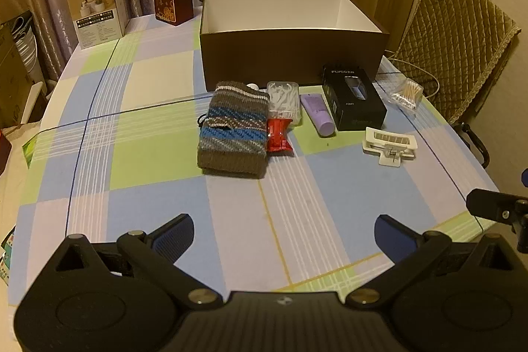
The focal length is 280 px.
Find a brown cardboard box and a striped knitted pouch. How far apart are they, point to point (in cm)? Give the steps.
Brown cardboard box: at (259, 35), depth ≈ 42.1 cm
Striped knitted pouch: at (232, 139), depth ≈ 36.8 cm
Offset across the image ≈ 17.4 cm
Depth offset = 42.1 − 36.8 = 5.3 cm
Straight-line distance = √(offset across the image² + depth offset²) = √(17.4² + 5.3²) = 18.2 cm
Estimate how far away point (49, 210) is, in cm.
30.0
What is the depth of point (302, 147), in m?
0.420
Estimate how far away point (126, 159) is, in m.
0.379
